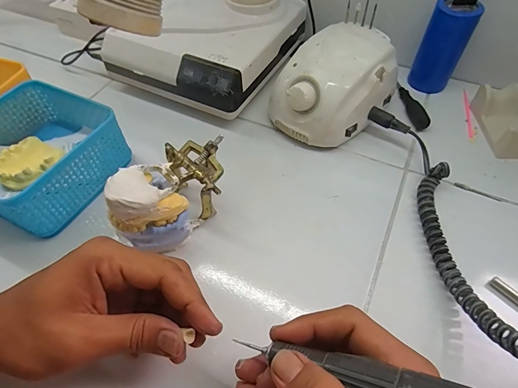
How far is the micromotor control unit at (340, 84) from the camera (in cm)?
39.0
